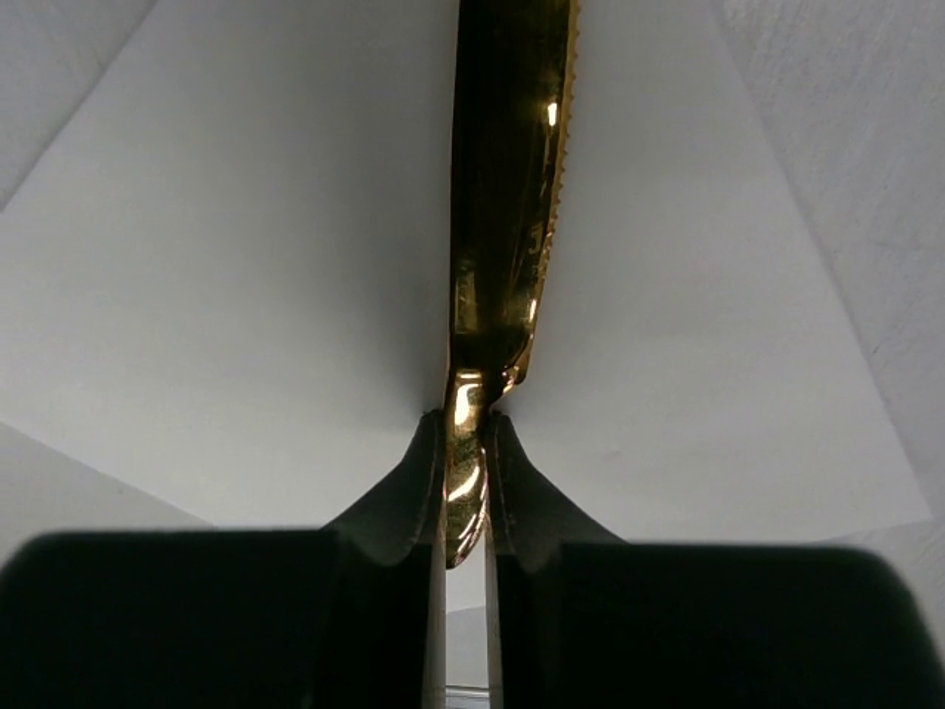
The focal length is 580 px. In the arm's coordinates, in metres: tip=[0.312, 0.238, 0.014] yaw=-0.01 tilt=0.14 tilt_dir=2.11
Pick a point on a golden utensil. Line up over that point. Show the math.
Golden utensil: pixel (517, 43)
Where the gripper would land: (468, 430)
Offset right in the picture: about 0.008 m
Offset up in the picture: about 0.091 m
Picture right, in the arm's axes = (cos(yaw), sin(yaw)) = (cos(-0.01), sin(-0.01)) = (1.000, -0.010)
Picture up, in the arm's axes = (-sin(yaw), cos(yaw)) = (0.010, 1.000)
Move = offset right * picture right + offset up * picture up = 0.008 * (1.000, -0.010) + 0.091 * (0.010, 1.000) = (0.009, 0.091) m
Target = tip + move = (0.312, 0.238) + (0.009, 0.091) = (0.321, 0.329) m
Distance to move = sqrt(0.009^2 + 0.091^2) = 0.091 m
Already lined up (within 0.02 m)? 0.091 >= 0.02, so no
